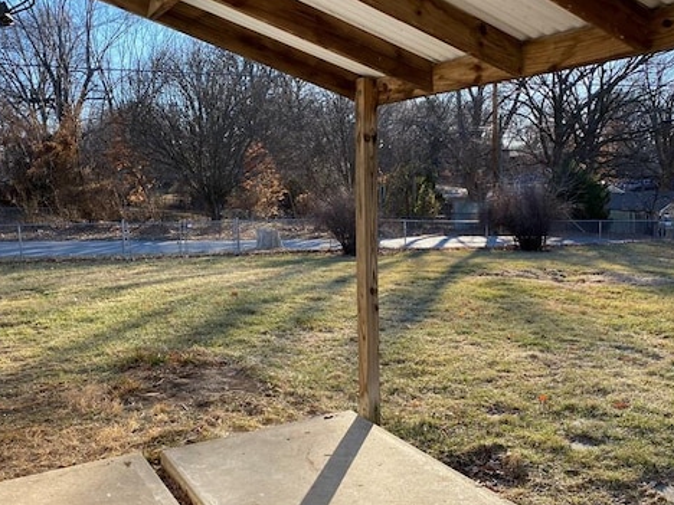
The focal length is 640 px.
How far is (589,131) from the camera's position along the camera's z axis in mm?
27624

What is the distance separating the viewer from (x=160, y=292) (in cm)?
861

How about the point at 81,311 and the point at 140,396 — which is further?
the point at 81,311

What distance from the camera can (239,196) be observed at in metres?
23.2

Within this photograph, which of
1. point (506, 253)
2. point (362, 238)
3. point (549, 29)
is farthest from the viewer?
point (506, 253)

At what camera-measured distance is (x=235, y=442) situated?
337 centimetres

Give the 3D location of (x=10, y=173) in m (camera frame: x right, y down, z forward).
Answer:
(-10.85, -2.62, 21.61)

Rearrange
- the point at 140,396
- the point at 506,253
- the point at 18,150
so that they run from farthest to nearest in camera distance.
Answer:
1. the point at 18,150
2. the point at 506,253
3. the point at 140,396

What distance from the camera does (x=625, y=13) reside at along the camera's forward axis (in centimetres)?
207

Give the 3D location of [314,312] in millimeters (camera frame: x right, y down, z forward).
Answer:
(-250, 681, 7139)

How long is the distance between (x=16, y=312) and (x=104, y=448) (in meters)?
4.53

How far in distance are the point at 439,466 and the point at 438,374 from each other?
1788 millimetres

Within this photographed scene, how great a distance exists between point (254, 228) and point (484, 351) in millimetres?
14551

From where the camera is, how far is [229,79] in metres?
23.6

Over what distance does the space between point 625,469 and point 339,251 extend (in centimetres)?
1116

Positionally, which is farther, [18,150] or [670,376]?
[18,150]

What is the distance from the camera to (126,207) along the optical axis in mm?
21954

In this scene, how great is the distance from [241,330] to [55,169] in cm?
1760

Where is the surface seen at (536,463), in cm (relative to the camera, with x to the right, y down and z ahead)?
(102, 108, 318)

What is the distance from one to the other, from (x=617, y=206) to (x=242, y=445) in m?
32.6

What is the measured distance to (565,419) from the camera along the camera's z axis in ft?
12.5

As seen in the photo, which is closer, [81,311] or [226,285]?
[81,311]

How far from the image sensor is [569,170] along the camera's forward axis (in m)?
25.5
